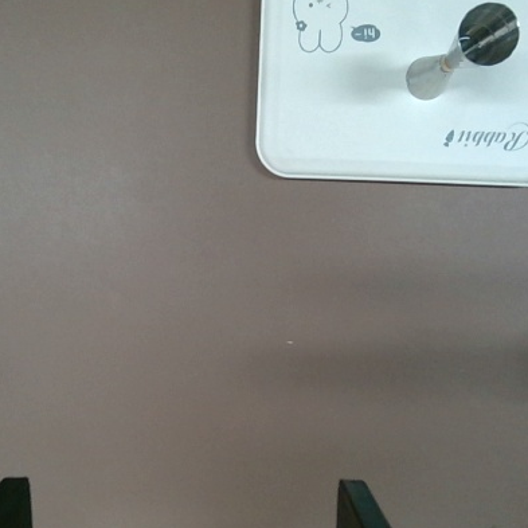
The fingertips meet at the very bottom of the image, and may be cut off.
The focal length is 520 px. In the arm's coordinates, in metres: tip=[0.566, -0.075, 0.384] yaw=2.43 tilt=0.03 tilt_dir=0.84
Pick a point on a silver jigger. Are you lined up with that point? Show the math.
Silver jigger: at (488, 34)
Going straight down, the gripper lands at: (207, 330)
Offset right in the image ≈ 0.222 m
Offset up in the image ≈ 0.244 m
Image right, in the arm's axes = (cos(yaw), sin(yaw)) = (cos(2.43), sin(2.43)) = (-0.757, 0.653)
Image up, in the arm's axes = (-sin(yaw), cos(yaw)) = (-0.653, -0.757)
Move = offset right × image right + offset up × image up = 0.222 × (-0.757, 0.653) + 0.244 × (-0.653, -0.757) = (-0.327, -0.040) m
New position = tip + move = (0.566, -0.075) + (-0.327, -0.040) = (0.239, -0.115) m
Length of the move = √((-0.327)² + (-0.040)²) = 0.329 m
Lined up (within 0.02 m)? 0.329 ≥ 0.02, so no
